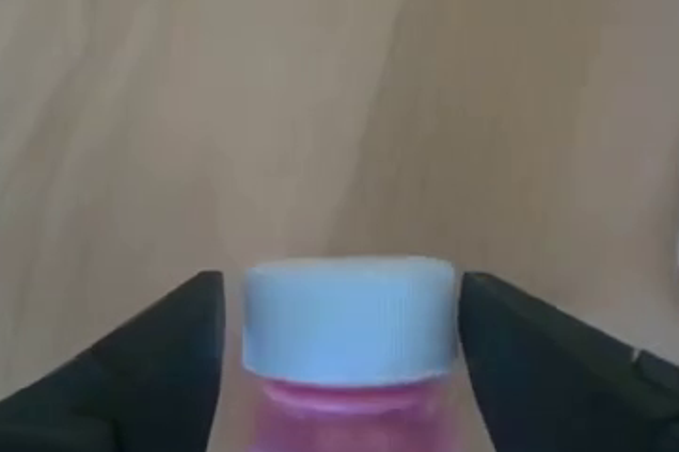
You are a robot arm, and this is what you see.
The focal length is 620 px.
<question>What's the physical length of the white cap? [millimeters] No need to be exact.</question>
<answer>35 mm.</answer>
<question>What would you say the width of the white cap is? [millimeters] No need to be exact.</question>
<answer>20 mm.</answer>
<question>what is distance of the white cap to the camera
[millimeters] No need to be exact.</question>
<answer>95 mm.</answer>
